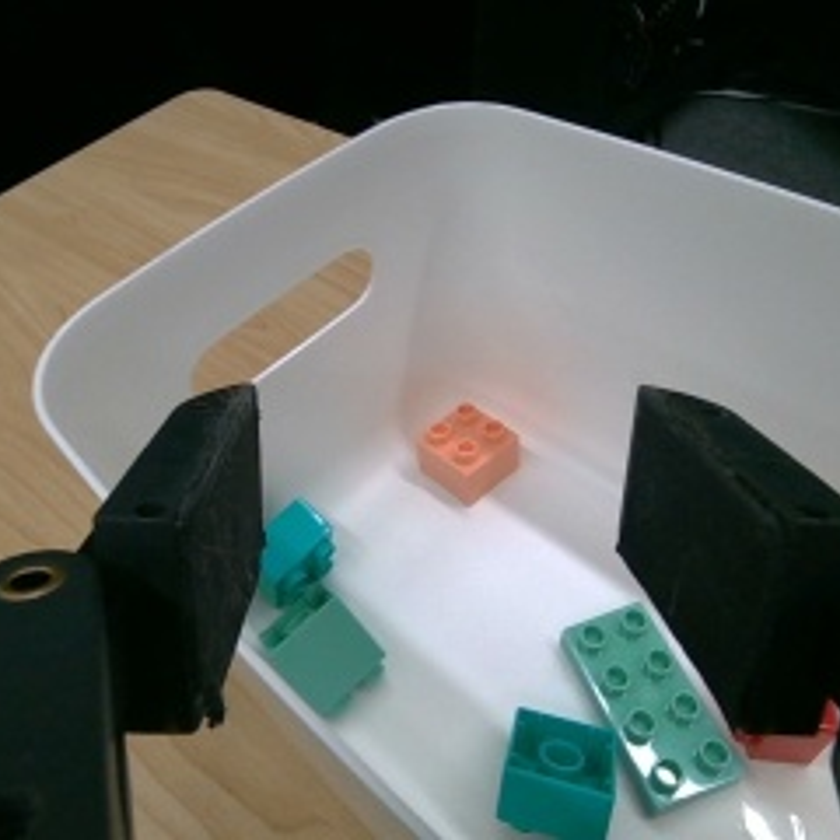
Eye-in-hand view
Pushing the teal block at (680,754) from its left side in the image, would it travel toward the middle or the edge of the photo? The edge.
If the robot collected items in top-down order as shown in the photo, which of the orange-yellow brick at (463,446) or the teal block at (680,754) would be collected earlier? The orange-yellow brick.
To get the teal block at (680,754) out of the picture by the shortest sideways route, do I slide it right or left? Right.
